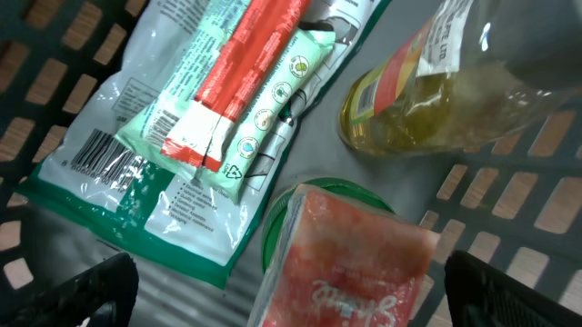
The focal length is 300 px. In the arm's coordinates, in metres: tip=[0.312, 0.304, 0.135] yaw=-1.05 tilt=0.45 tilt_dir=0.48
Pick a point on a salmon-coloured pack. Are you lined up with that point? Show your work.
Salmon-coloured pack: at (352, 255)
Spot straight below the gripper: (289, 261)
Gap right in the image ≈ 0.022 m
Gap up in the image ≈ 0.002 m
Image right, in the arm's axes = (cos(yaw), sin(yaw)) = (cos(-1.05), sin(-1.05)) = (0.498, -0.867)
Image up, in the arm's axes = (-sin(yaw), cos(yaw)) = (0.867, 0.498)
Move = gap right × image right + gap up × image up = 0.022 × (0.498, -0.867) + 0.002 × (0.867, 0.498) = (0.013, -0.018) m
New position = tip + move = (0.312, 0.304) + (0.013, -0.018) = (0.325, 0.286) m
Length of the move = √(0.013² + (-0.018)²) = 0.022 m
Lined up (within 0.02 m)? 0.022 ≥ 0.02, so no
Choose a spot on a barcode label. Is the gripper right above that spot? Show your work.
Barcode label: at (104, 160)
Spot straight below the gripper: (289, 261)
Gap right in the image ≈ -0.113 m
Gap up in the image ≈ 0.035 m
Image right, in the arm's axes = (cos(yaw), sin(yaw)) = (cos(-1.05), sin(-1.05)) = (0.498, -0.867)
Image up, in the arm's axes = (-sin(yaw), cos(yaw)) = (0.867, 0.498)
Move = gap right × image right + gap up × image up = -0.113 × (0.498, -0.867) + 0.035 × (0.867, 0.498) = (-0.026, 0.115) m
New position = tip + move = (0.312, 0.304) + (-0.026, 0.115) = (0.286, 0.419) m
Length of the move = √((-0.026)² + 0.115²) = 0.118 m
Lined up (within 0.02 m)? 0.118 ≥ 0.02, so no
